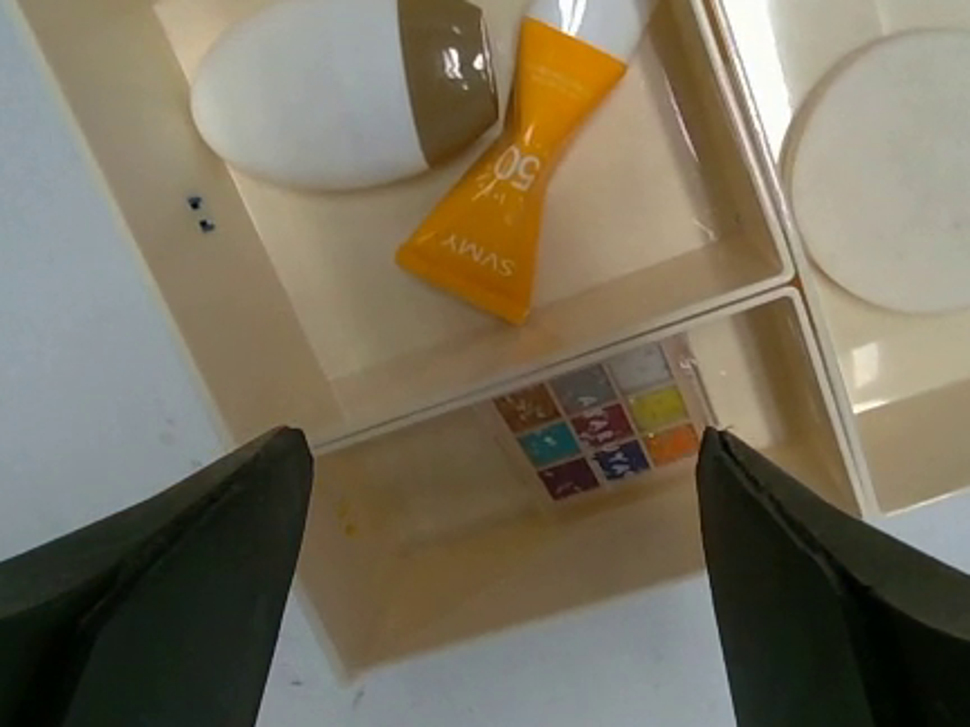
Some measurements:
Treating the picture as a map oriented with south at the top, which is further south: the small square compact at (600, 420) or the round puff at (928, 169)?
A: the small square compact
B: the round puff
B
Viewed from the camera, which direction does the round puff at (928, 169) move if it trades places with the orange tube at (506, 196): right or left?
A: left
B: right
A
In the camera image, which one lacks the other on its left side: the round puff at (928, 169) or the orange tube at (506, 196)?
A: the orange tube
B: the round puff
A
